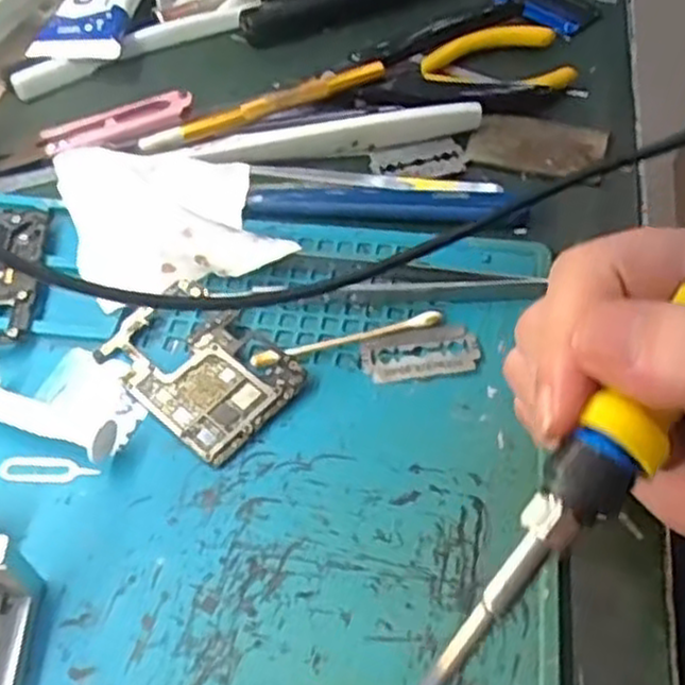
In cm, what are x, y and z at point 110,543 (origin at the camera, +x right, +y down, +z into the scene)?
(-7.1, 6.2, 25.2)

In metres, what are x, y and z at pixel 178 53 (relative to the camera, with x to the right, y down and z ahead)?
(-0.081, -0.144, 0.406)

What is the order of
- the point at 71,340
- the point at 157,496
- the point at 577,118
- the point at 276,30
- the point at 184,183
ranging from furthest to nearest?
1. the point at 276,30
2. the point at 577,118
3. the point at 184,183
4. the point at 71,340
5. the point at 157,496

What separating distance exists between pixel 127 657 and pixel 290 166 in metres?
0.206

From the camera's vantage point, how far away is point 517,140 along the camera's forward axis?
1.172 ft

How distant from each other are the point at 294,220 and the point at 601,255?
164 mm

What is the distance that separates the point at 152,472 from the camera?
0.876ft

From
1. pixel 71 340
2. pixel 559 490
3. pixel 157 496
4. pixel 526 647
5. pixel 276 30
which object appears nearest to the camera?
pixel 559 490

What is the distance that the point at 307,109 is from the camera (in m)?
0.364

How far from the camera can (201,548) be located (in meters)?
0.250

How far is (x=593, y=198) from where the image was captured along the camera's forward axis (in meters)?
0.327

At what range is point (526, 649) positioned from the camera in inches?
8.85

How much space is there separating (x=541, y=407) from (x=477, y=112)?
207mm

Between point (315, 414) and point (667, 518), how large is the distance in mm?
118

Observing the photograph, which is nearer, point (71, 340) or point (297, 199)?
point (71, 340)

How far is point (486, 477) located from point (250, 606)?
0.084 meters

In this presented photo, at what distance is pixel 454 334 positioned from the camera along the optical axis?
0.962 ft

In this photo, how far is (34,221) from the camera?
1.080ft

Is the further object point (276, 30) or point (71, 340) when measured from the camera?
point (276, 30)

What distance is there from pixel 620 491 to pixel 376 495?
0.097 metres

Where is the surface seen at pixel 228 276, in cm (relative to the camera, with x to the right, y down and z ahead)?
(-4.3, -2.5, 30.9)

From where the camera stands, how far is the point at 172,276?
0.314 m

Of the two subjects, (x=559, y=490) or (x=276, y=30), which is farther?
(x=276, y=30)
